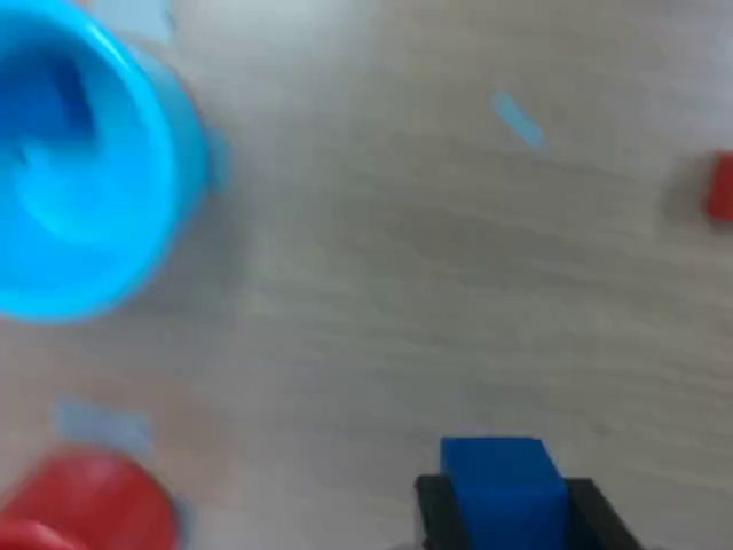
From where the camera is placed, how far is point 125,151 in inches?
11.43

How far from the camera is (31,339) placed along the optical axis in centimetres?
31.6

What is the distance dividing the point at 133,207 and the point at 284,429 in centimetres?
11.9

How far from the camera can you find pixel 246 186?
29.7 centimetres

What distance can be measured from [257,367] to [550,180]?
0.151m

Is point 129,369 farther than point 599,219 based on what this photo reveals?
Yes

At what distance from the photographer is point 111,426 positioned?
32.5 centimetres

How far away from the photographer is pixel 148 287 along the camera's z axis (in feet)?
1.014

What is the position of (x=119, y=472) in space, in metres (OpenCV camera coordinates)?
(-0.112, 0.089, 0.321)

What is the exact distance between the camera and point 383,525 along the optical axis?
0.332 meters

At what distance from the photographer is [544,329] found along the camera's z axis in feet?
1.008

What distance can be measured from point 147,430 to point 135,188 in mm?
112

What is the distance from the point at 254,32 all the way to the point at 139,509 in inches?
8.26

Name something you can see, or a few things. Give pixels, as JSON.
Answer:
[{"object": "dark-blue cube", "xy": [504, 487]}]

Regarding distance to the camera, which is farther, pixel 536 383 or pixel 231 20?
pixel 536 383

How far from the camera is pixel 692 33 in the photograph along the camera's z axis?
27.7 centimetres

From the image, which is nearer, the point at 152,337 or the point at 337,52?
the point at 337,52

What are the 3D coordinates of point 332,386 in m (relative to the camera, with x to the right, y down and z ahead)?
(-0.015, 0.050, 0.317)
